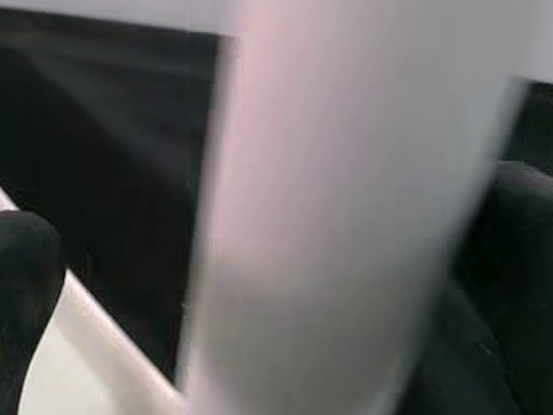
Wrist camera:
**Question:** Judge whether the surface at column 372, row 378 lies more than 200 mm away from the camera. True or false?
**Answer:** False

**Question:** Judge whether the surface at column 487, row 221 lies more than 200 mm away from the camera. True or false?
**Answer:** False

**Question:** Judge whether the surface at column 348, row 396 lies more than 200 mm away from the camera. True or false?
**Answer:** False

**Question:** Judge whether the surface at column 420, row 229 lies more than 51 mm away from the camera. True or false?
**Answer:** True

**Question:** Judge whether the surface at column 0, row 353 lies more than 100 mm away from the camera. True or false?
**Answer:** False

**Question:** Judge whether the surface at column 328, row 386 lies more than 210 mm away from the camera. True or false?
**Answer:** False

